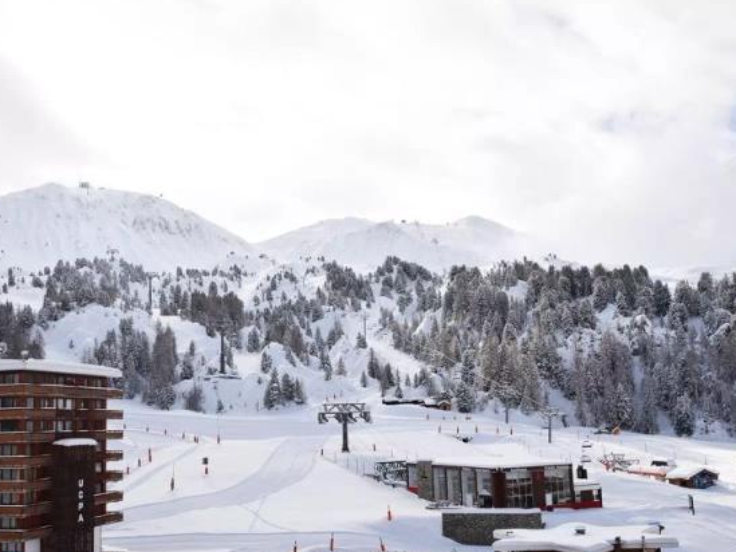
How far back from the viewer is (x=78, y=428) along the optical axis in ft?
177

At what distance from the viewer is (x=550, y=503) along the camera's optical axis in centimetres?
6899

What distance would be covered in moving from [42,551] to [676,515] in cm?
4849

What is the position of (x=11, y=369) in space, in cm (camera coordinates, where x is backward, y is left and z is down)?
(-5058, 2276, 594)

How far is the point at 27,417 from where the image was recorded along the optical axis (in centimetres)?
4996

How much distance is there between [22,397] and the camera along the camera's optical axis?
1975 inches

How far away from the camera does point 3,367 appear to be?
50755 mm

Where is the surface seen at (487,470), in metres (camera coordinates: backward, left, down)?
(-67.96, -10.05, 16.44)

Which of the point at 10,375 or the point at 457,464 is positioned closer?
the point at 10,375

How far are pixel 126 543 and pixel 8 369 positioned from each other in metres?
16.0

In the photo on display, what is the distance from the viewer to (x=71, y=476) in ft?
168

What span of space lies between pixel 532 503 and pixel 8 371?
4304 cm

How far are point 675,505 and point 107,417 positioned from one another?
156 ft

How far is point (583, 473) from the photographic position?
75.7m

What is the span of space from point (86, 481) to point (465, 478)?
32.6 metres

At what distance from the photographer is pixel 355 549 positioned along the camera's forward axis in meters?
55.4

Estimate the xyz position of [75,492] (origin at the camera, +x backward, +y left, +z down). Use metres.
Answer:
(-51.36, 18.91, 14.00)

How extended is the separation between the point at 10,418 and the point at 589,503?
156ft

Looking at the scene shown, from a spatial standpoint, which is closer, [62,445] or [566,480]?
[62,445]

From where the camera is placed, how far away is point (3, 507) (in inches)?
1942

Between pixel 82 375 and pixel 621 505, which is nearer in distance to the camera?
pixel 82 375
